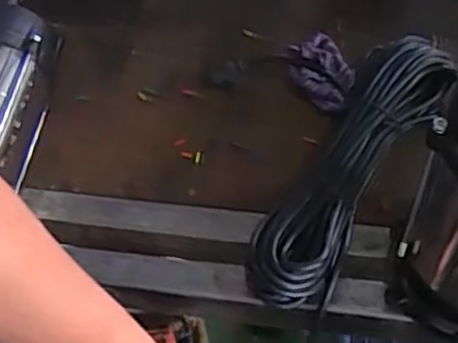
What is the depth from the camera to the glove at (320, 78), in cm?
80.9
